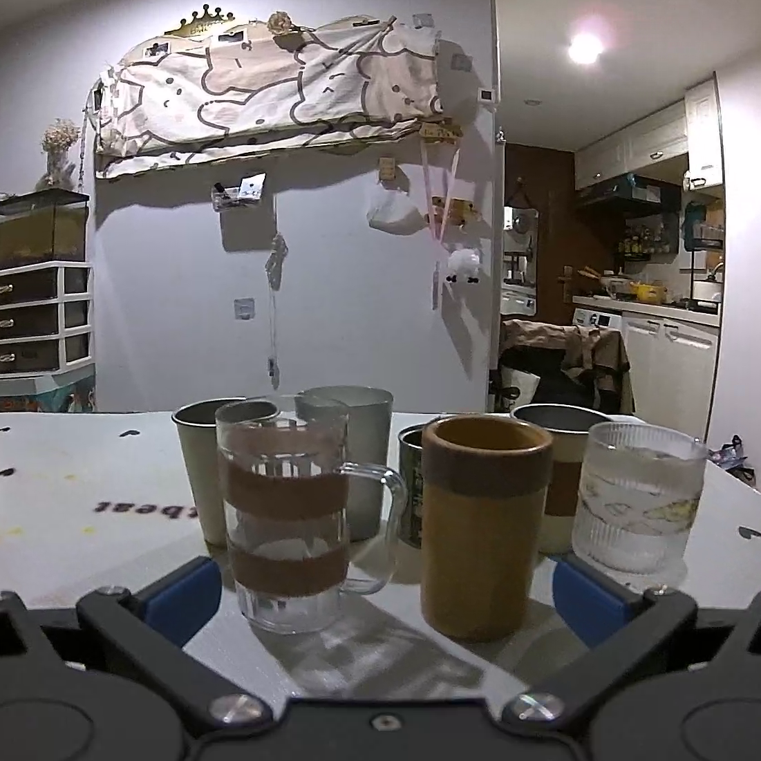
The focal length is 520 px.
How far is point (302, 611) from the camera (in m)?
0.282
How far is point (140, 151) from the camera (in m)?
1.097
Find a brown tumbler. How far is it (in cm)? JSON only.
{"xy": [484, 534], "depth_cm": 26.0}
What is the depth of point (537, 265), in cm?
327.1
